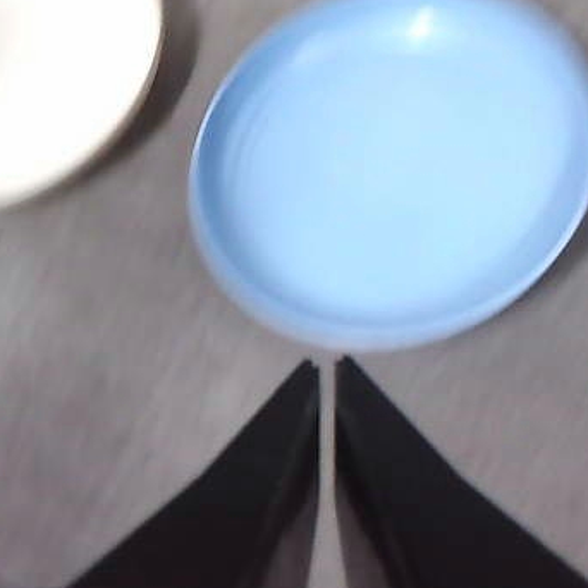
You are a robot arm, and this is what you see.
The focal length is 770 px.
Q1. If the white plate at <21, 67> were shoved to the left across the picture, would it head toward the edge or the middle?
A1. The edge.

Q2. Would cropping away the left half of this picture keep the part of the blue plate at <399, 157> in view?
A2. Yes.

